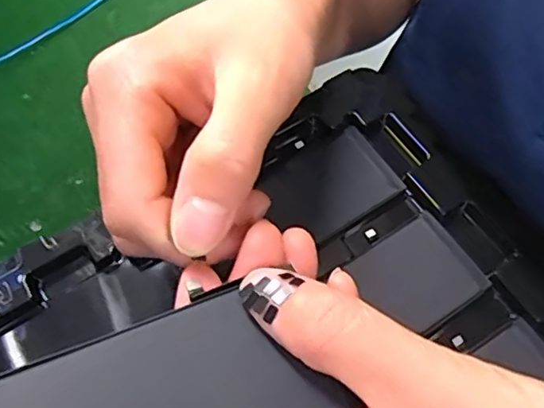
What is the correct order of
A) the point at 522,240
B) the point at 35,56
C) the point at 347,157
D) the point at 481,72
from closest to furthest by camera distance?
1. the point at 481,72
2. the point at 522,240
3. the point at 347,157
4. the point at 35,56

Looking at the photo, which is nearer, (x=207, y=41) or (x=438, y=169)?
(x=207, y=41)

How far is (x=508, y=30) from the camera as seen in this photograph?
198 mm

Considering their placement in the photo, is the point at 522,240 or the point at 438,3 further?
the point at 522,240

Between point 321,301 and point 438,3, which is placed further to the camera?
point 438,3

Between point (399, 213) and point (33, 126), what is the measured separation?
0.26m

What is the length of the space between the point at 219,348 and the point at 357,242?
5.10 inches

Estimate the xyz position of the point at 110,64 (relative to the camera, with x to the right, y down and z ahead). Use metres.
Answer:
(-0.048, -0.042, 0.168)

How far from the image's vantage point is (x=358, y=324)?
13.8 centimetres

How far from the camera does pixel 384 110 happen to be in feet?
0.94

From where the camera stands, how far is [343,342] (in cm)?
13.7

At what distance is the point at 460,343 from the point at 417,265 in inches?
1.47

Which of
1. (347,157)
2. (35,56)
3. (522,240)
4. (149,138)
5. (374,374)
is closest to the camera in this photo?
(374,374)

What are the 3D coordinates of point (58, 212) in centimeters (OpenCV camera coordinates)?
(-13.3, 0.5, 35.3)

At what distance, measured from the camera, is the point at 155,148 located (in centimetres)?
16.7

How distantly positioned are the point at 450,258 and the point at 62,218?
23.1 centimetres

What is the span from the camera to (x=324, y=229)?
27.1cm

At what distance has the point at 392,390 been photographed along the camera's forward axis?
0.435 feet

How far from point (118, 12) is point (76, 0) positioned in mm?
33

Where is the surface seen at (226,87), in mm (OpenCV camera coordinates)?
(-14, -36, 171)

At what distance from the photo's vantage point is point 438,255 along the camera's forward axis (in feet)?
0.86

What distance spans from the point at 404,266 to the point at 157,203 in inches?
5.37

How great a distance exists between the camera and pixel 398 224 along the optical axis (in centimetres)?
26.9
